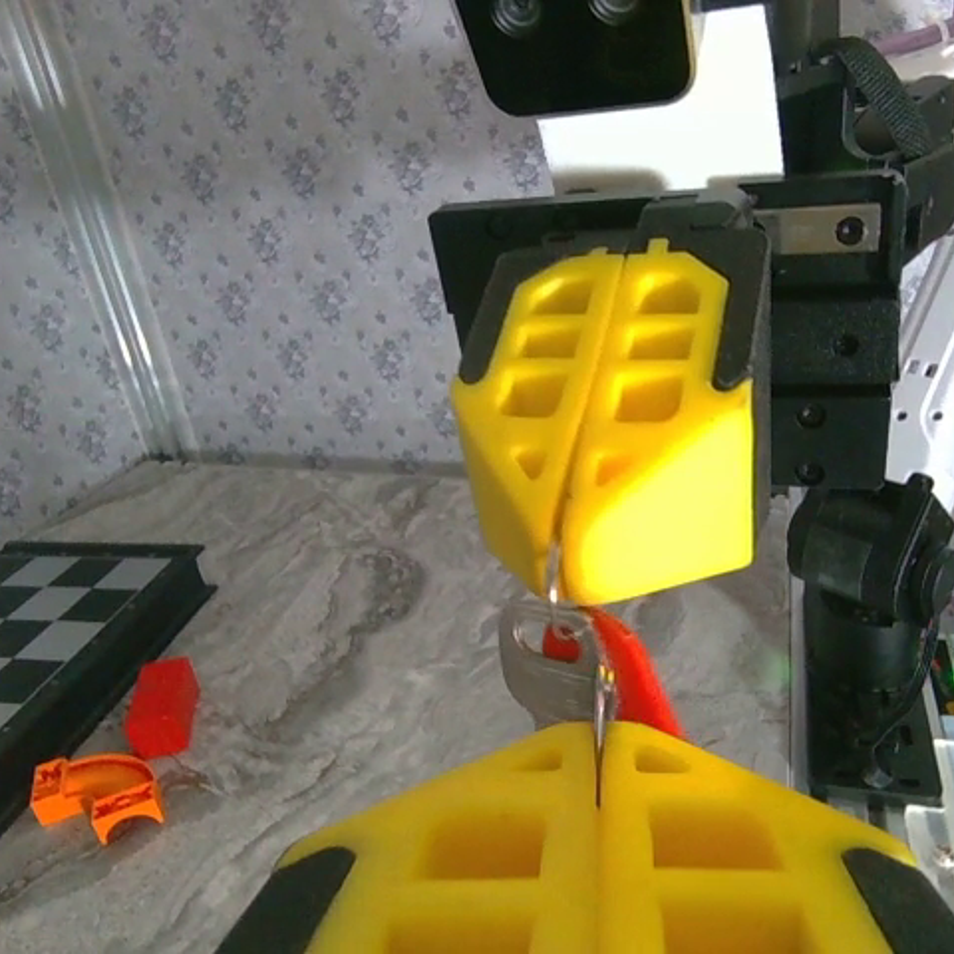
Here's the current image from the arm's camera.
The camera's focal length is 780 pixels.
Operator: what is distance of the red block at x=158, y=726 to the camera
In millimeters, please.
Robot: 474mm
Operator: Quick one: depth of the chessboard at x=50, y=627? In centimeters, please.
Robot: 54cm
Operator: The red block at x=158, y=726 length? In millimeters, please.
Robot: 65mm
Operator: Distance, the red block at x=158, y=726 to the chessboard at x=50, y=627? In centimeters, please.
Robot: 14cm
